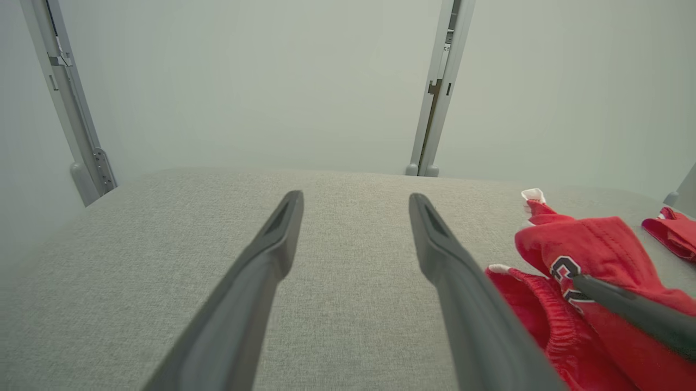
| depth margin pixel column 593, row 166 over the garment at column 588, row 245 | 72 cm |
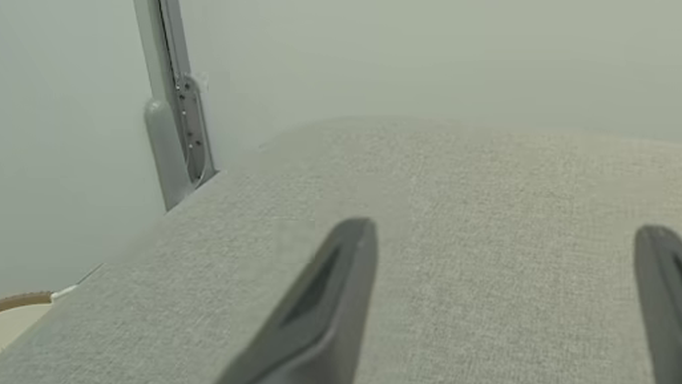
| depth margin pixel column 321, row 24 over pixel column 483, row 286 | 63 cm |
